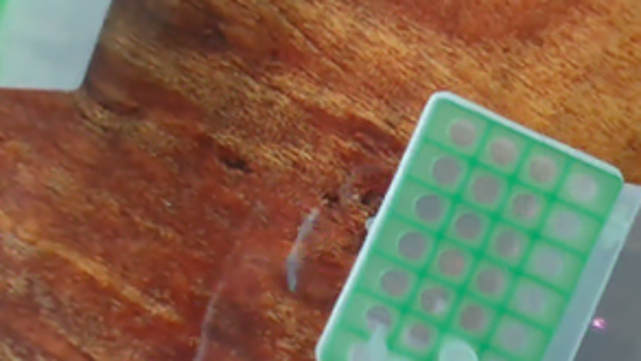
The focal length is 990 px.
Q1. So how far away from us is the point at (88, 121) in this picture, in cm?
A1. Estimated at 54.5 centimetres.

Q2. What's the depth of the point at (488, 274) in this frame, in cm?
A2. It's about 40.0 centimetres away.

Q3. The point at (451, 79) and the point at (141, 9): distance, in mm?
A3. About 172 millimetres.

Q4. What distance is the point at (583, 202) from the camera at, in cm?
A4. About 39.6 centimetres.

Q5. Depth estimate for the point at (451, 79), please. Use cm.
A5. Estimated at 53.0 centimetres.

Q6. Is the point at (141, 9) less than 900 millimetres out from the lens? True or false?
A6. true

